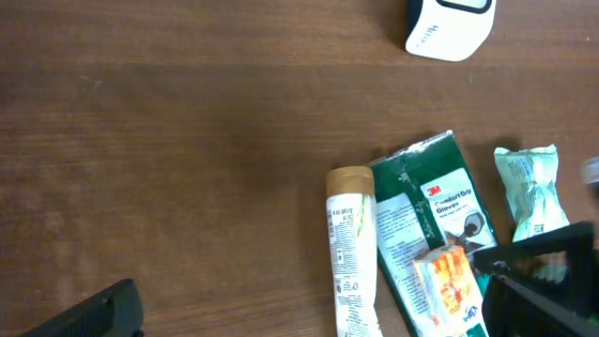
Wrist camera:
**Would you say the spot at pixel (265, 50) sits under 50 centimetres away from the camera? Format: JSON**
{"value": true}

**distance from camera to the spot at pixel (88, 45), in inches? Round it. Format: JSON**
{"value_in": 14}

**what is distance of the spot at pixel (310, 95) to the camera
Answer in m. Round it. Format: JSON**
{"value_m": 0.39}

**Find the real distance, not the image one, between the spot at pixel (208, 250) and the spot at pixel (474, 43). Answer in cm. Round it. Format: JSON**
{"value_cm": 38}

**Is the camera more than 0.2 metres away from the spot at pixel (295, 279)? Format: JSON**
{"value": true}

